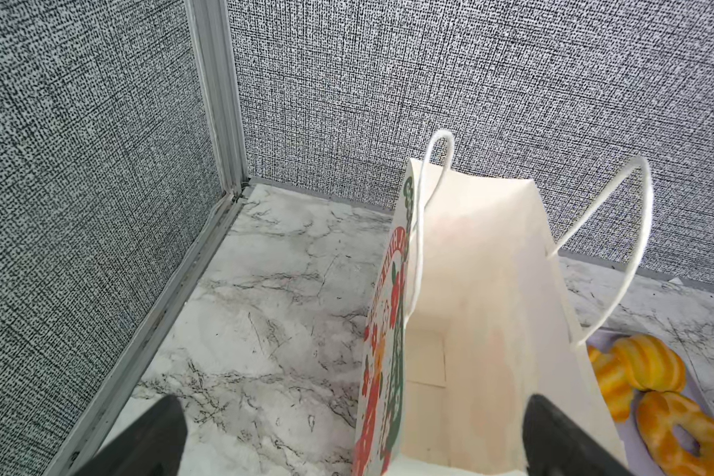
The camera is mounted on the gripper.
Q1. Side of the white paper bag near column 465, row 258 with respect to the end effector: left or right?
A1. Right, as far as I can tell.

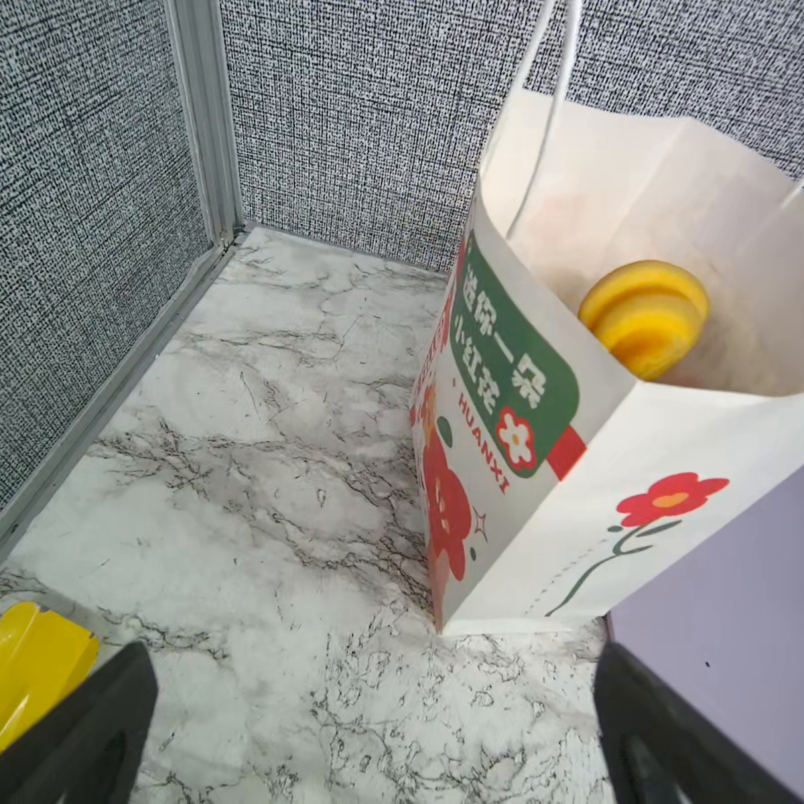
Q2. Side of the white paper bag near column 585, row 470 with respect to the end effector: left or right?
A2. Right, as far as I can tell.

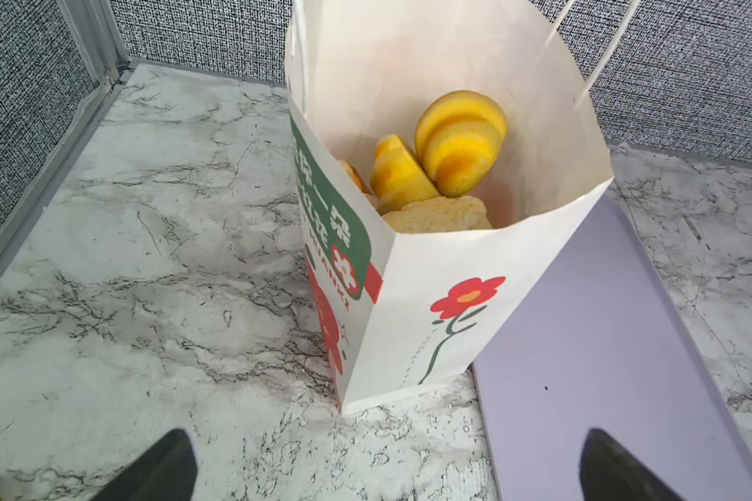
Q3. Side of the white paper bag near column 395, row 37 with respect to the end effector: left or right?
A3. Right, as far as I can tell.

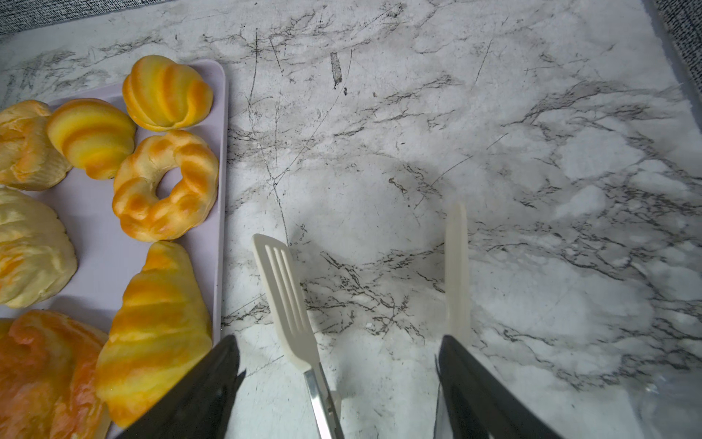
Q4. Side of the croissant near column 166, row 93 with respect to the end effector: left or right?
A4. Left, as far as I can tell.

